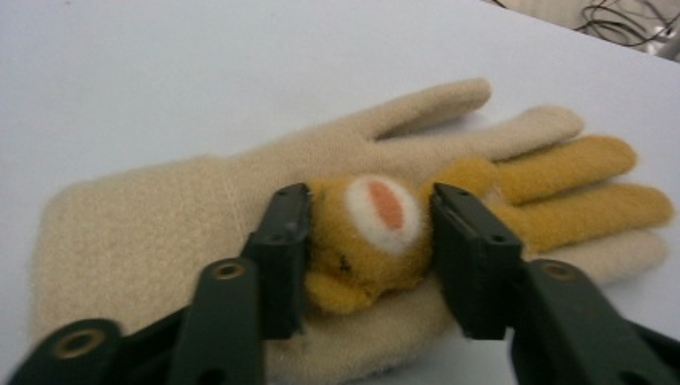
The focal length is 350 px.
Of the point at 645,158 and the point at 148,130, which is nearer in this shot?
the point at 148,130

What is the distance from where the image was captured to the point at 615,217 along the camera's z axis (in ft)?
0.388

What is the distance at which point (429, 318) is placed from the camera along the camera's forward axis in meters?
0.086

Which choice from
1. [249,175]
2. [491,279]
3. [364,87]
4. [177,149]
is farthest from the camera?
[364,87]

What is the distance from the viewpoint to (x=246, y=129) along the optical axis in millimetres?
145

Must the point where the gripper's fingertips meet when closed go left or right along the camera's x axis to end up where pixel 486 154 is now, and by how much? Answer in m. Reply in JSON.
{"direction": "right", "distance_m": 0.044}

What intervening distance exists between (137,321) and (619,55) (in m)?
0.279

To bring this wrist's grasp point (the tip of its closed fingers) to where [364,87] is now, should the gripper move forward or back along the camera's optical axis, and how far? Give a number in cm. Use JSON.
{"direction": "forward", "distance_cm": 5.3}

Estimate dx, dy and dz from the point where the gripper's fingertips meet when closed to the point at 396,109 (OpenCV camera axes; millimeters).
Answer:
(13, -37, 18)

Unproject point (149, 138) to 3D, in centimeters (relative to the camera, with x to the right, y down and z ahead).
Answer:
(-7.5, -2.1, 13.7)

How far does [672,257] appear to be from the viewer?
0.145 m

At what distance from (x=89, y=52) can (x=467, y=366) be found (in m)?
0.200

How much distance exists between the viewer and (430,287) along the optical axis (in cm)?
9.0

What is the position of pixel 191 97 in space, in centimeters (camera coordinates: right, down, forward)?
(-6.4, -4.1, 15.2)

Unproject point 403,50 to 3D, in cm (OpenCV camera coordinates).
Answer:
(3.4, -7.5, 18.5)

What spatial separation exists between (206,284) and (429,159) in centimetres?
7.8

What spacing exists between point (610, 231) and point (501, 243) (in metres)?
0.078

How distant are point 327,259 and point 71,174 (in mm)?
106

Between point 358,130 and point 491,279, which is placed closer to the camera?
point 491,279

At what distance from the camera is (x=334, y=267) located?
0.084m

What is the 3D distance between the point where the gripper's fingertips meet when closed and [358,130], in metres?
0.027

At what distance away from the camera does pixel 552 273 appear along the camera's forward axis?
67 mm

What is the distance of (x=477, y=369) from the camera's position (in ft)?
0.316

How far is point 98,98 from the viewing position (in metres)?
0.146

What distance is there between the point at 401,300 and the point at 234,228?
4.6 cm

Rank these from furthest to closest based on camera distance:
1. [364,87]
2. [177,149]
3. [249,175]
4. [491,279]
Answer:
[364,87]
[177,149]
[249,175]
[491,279]
